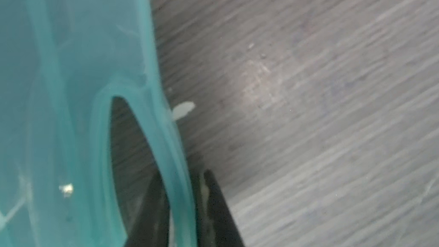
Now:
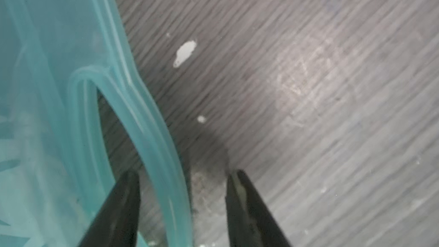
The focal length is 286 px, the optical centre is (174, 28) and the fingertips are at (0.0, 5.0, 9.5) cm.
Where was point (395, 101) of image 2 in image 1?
[349, 199]
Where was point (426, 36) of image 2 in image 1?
[390, 151]
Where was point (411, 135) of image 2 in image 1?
[352, 229]
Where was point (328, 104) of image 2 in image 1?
[295, 189]
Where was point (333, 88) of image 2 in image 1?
[303, 177]
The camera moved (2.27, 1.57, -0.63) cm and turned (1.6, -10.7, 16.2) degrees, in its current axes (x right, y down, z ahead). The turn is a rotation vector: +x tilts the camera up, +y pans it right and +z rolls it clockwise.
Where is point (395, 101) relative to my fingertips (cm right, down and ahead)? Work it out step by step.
In image 1: (349, 199)
Lens distortion: small
Without the rotation = (349, 199) rotated by (-1.6, 10.7, -16.2) degrees = (490, 165)
Shift in x = 490 − 395 = 95 px
Pixels from centre = 490 − 174 = 316 px
Depth = (focal length × move right − pixels from centre × move ahead) ÷ shift = (286 × 2.27 − 316 × (-0.63)) ÷ 95 = (649.22 − (-199.08)) ÷ 95 = 848.3 ÷ 95 = 8.9 cm
Right of the camera = (x − centre x) × depth ÷ focal length = (395 − 174) × 8.9 ÷ 286 = 6.9 cm
Down from the camera = (y − centre y) × depth ÷ focal length = (101 − 28) × 8.9 ÷ 286 = 2.3 cm
From the fingertips = (right, down, depth) − fingertips = (6.9, 2.3, 8.9) − (0.0, 5.0, 9.5) = (6.9, -2.7, -0.6) cm
Between the fingers? no
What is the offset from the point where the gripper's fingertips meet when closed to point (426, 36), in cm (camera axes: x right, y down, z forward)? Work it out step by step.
In image 1: (390, 151)
Lens distortion: small
Without the rotation = (390, 151) rotated by (-1.6, 10.7, -16.2) degrees = (527, 98)
Shift in x = 527 − 426 = 101 px
Pixels from centre = 527 − 174 = 353 px
Depth = (focal length × move right − pixels from centre × move ahead) ÷ shift = (286 × 2.27 − 353 × (-0.63)) ÷ 101 = (649.22 − (-222.39)) ÷ 101 = 871.61 ÷ 101 = 8.6 cm
Right of the camera = (x − centre x) × depth ÷ focal length = (426 − 174) × 8.6 ÷ 286 = 7.6 cm
Down from the camera = (y − centre y) × depth ÷ focal length = (36 − 28) × 8.6 ÷ 286 = 0.2 cm
From the fingertips = (right, down, depth) − fingertips = (7.6, 0.2, 8.6) − (0.0, 5.0, 9.5) = (7.6, -4.8, -0.9) cm
Between the fingers? no
